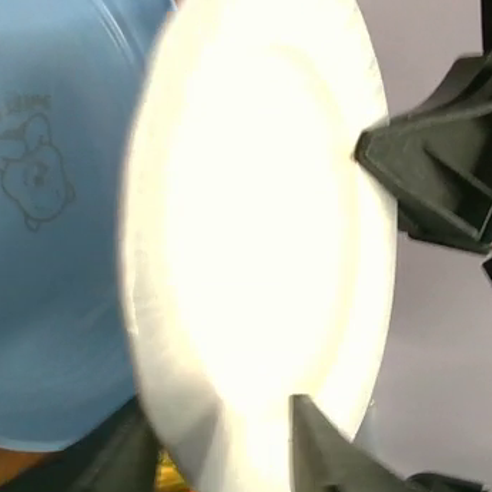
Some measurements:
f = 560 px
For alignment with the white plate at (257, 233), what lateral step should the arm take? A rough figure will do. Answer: 1 cm to the right
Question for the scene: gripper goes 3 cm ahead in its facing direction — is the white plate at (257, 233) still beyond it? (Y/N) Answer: Y
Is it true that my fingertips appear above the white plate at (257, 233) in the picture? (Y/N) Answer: N
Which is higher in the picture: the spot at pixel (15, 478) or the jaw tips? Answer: the jaw tips
